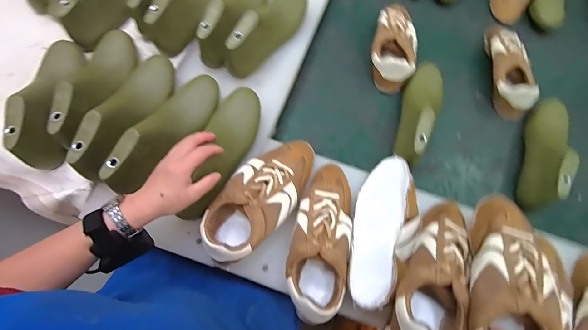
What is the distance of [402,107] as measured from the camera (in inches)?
25.01

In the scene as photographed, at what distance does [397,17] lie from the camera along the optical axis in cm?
65.5

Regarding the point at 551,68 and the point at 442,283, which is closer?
the point at 442,283

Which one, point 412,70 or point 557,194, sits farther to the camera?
point 412,70

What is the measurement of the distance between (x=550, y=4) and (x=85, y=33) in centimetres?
109.8

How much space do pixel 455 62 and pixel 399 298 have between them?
604 millimetres

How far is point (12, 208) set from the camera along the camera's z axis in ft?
4.18

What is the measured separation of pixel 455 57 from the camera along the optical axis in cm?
71.5

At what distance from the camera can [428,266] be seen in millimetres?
363

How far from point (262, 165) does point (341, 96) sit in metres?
0.28

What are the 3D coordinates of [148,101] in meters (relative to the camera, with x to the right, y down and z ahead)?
(-0.259, -0.113, 0.518)

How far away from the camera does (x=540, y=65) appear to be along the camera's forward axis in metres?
0.71

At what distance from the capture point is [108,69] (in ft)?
1.75

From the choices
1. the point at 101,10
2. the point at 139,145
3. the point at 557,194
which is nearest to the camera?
the point at 139,145

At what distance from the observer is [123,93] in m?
0.51

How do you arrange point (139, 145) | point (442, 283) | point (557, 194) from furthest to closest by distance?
point (557, 194)
point (139, 145)
point (442, 283)

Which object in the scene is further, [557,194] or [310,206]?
[557,194]

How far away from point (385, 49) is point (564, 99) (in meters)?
0.47

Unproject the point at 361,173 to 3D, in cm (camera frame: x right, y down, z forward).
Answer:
(12.4, 1.5, 53.2)

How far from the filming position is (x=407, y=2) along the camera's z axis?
75.1cm

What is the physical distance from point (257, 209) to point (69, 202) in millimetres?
324

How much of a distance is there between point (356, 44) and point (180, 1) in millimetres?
389

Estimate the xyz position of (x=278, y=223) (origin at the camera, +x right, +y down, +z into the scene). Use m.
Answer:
(-0.024, 0.091, 0.451)
